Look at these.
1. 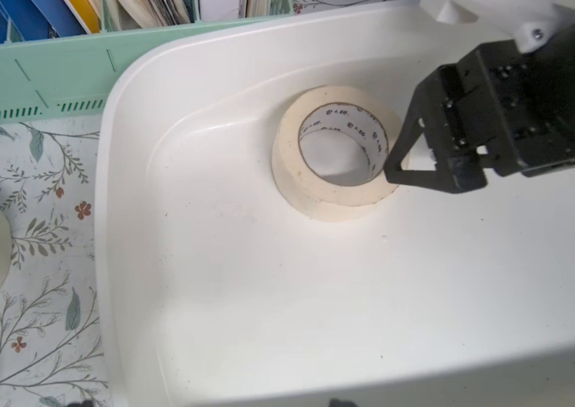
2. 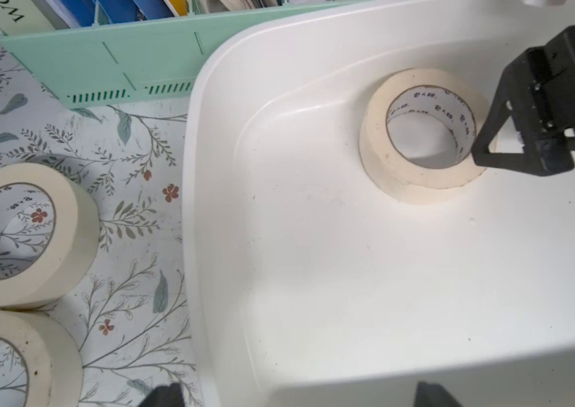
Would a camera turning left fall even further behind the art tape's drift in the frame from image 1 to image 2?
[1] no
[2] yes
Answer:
2
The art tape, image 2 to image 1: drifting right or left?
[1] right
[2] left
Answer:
2
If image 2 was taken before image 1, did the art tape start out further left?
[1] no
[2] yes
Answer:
1
